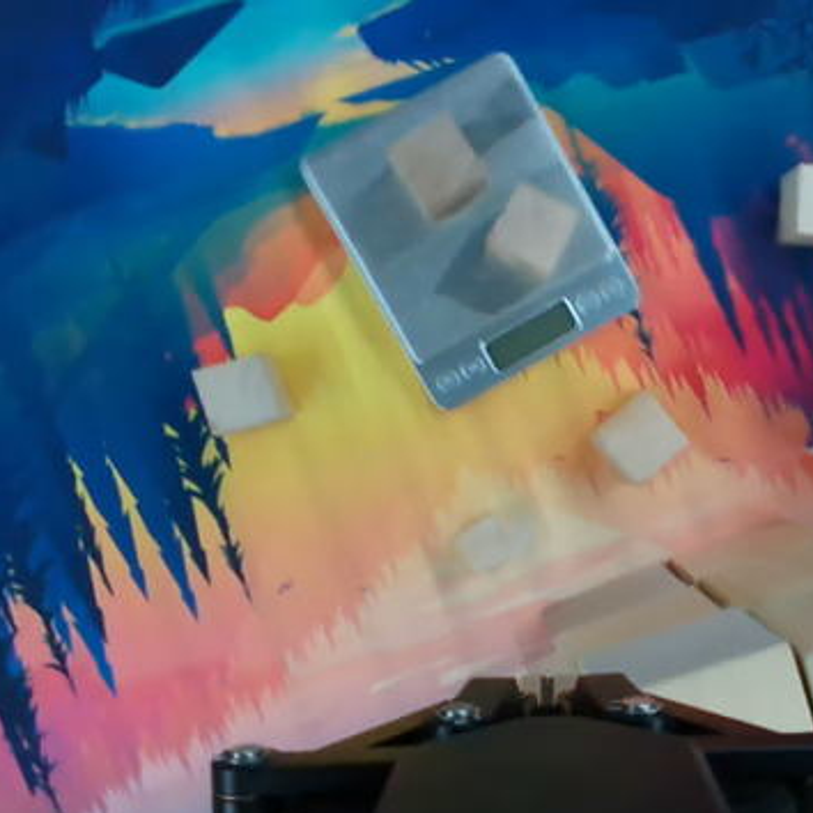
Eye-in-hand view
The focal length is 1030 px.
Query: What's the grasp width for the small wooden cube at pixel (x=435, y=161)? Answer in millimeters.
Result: ~31 mm
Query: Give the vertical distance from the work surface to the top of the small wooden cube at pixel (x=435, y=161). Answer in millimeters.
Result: ~48 mm
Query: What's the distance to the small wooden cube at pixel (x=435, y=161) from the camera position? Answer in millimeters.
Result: ~422 mm
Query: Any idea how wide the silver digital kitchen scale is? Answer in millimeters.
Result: ~103 mm
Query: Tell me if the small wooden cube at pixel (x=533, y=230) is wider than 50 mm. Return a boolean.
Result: false
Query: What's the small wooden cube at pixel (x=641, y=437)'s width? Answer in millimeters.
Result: ~33 mm
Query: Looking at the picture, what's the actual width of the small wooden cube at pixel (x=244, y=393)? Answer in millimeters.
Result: ~34 mm
